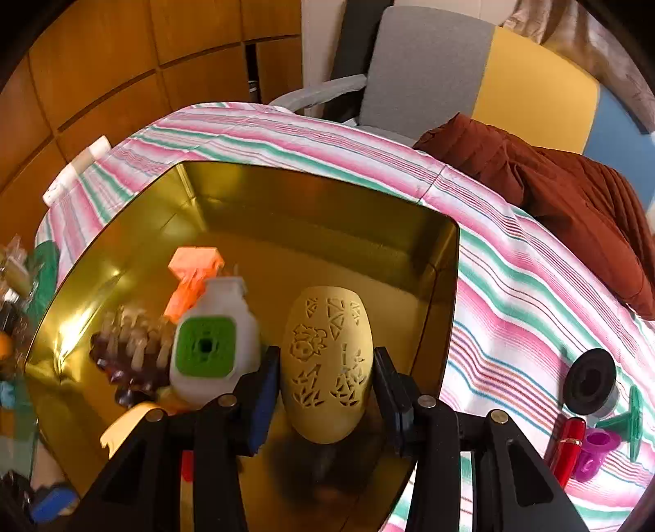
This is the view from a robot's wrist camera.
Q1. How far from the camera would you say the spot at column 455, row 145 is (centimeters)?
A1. I'd say 26.6 cm.

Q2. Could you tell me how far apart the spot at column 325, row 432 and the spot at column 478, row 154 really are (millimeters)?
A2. That's roughly 349 mm.

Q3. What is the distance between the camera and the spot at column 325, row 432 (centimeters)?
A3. Maybe 9.0 cm.

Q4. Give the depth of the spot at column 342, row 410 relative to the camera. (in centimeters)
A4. Looks like 9.0 cm.

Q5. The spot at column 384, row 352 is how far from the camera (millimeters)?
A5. Its depth is about 106 mm.

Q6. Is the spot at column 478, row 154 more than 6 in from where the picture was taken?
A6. yes

